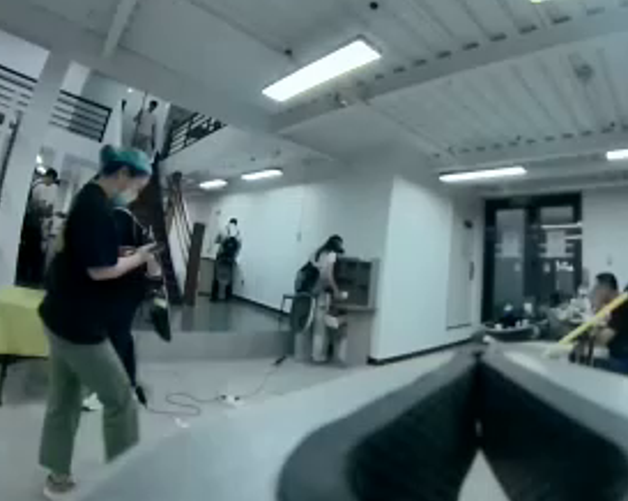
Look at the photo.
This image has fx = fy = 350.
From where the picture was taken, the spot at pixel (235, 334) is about 4.33 m away.
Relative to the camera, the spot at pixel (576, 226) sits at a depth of 4.17 m.
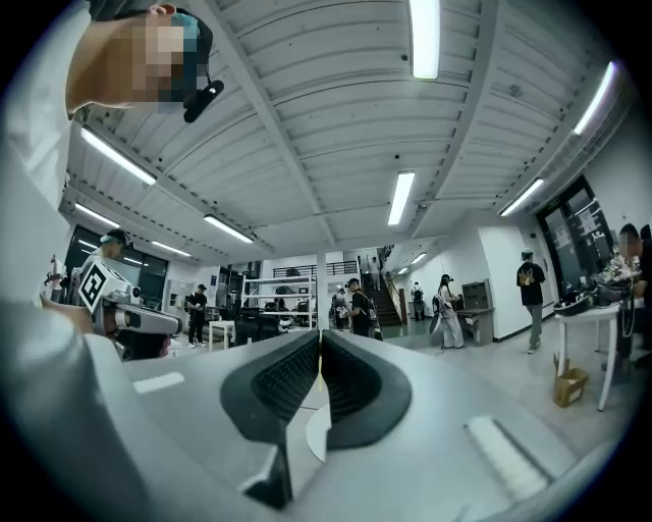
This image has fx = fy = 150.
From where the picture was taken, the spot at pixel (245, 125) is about 1.28 m away.
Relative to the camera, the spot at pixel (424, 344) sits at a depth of 2.95 m.
